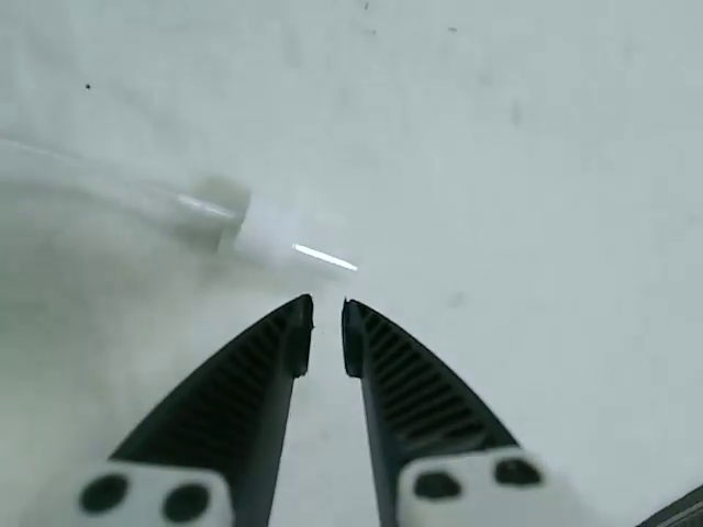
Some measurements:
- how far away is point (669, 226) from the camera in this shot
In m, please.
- 0.237 meters
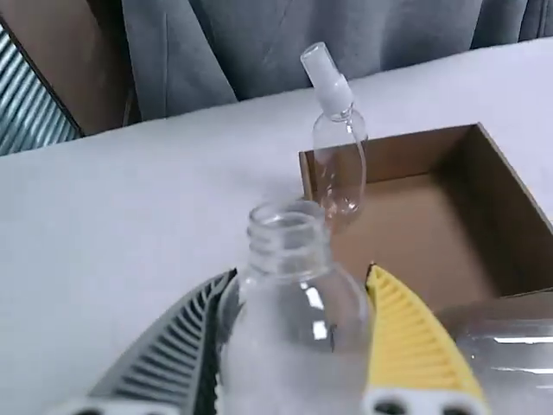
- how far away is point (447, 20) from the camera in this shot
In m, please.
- 0.501 meters
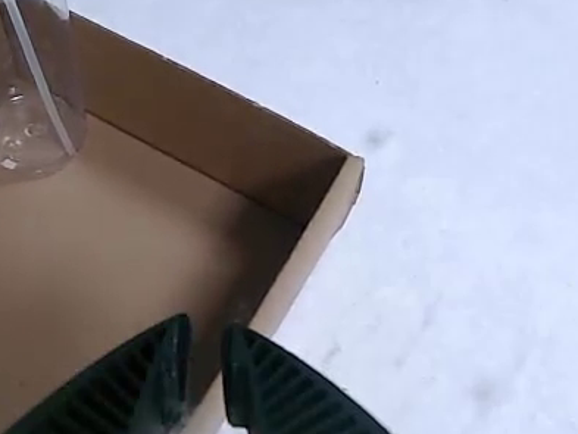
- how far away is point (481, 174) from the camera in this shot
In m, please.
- 0.316 meters
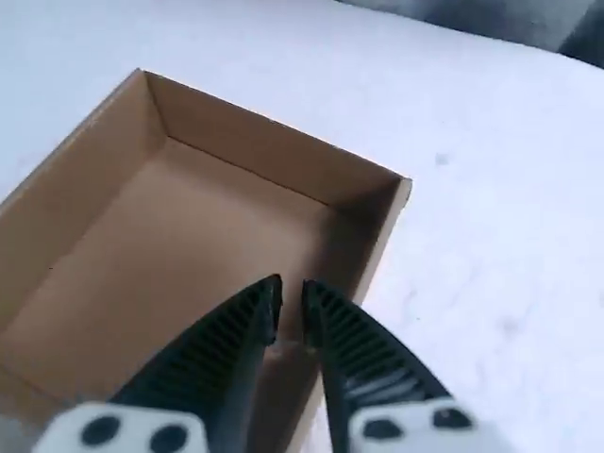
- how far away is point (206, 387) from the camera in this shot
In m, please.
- 0.088 meters
